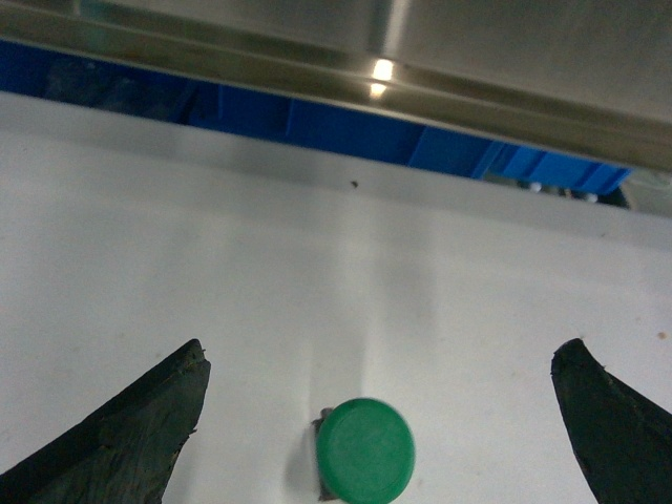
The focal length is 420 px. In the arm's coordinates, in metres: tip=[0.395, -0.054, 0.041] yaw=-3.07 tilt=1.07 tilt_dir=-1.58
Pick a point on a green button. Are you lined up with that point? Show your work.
Green button: pixel (364, 449)
Where the gripper would land if it went straight down: (341, 411)
Offset right in the image ~ 0.009 m
Offset up in the image ~ -0.013 m
Image right, in the arm's axes = (cos(yaw), sin(yaw)) = (cos(-3.07), sin(-3.07)) = (-0.997, -0.072)
Image up, in the arm's axes = (-sin(yaw), cos(yaw)) = (0.072, -0.997)
Move = offset right * image right + offset up * image up = 0.009 * (-0.997, -0.072) + (-0.013) * (0.072, -0.997) = (-0.010, 0.012) m
Goal = tip + move = (0.395, -0.054) + (-0.010, 0.012) = (0.385, -0.042) m
Distance to move = sqrt((-0.010)**2 + 0.012**2) = 0.016 m
Lined up (within 0.02 m)? 0.016 < 0.02, so yes
